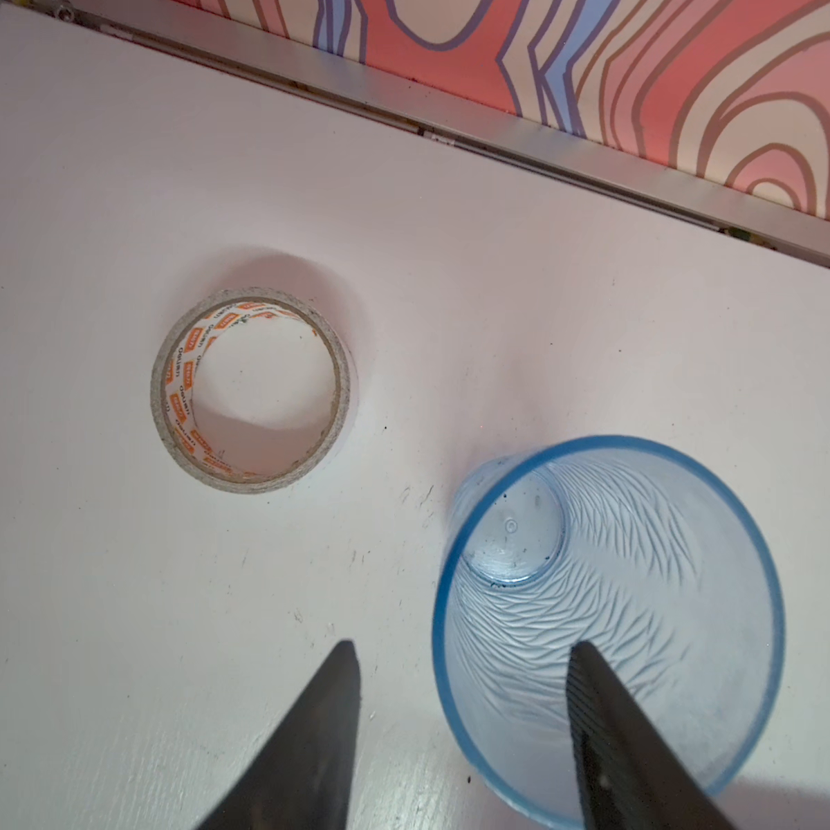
[INFO] the tape roll at pixel (x=250, y=306) observed depth: 224 mm
[INFO] side offset the tape roll at pixel (x=250, y=306): 101 mm left
